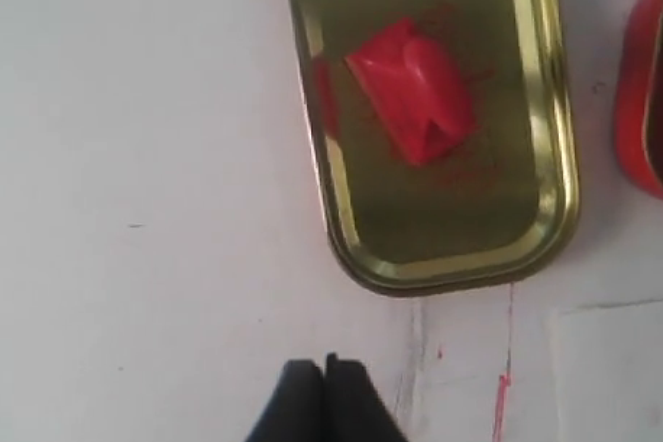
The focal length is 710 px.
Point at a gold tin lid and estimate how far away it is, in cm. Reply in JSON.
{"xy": [478, 218], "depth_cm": 24.5}
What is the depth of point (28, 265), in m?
0.23
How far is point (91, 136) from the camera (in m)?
0.23
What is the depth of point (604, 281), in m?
0.25
